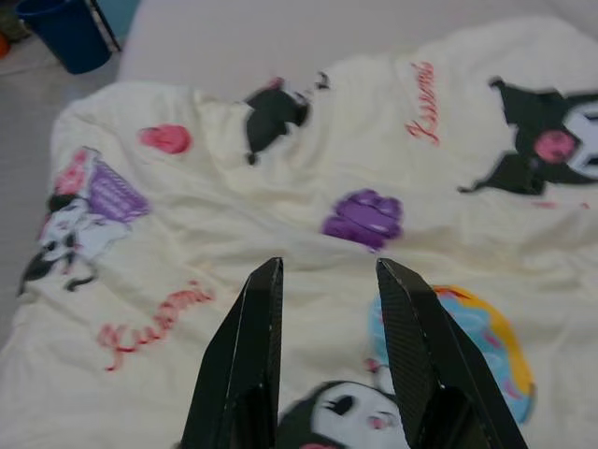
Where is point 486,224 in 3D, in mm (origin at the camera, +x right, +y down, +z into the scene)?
(201, 2, 409)

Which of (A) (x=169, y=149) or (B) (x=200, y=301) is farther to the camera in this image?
(A) (x=169, y=149)

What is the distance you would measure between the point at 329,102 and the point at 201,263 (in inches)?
11.87

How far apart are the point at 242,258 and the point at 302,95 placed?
0.30 meters

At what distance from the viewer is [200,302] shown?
0.42m

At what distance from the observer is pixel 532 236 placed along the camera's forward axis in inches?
15.37

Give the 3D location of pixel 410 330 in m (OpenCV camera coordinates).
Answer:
(0.025, 0.024, 0.086)

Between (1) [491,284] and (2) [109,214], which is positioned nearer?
(1) [491,284]

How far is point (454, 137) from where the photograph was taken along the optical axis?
0.51 m

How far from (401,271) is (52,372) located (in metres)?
0.43

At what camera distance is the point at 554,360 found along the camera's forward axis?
1.088 ft

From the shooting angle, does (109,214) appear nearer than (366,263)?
No

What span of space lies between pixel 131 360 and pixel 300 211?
0.792 ft

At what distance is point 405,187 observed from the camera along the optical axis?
0.47m

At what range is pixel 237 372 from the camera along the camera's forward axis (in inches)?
2.77

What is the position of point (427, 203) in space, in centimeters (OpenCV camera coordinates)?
(14.9, -2.2, 44.1)

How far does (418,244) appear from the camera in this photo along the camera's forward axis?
0.41m

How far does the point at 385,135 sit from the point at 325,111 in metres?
0.10

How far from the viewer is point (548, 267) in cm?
38.1

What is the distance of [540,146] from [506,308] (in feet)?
0.71

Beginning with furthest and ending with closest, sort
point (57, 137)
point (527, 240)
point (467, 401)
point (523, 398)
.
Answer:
point (57, 137)
point (527, 240)
point (523, 398)
point (467, 401)

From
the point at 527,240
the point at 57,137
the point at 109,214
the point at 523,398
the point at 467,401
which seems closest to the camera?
the point at 467,401

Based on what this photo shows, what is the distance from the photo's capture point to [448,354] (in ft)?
0.24
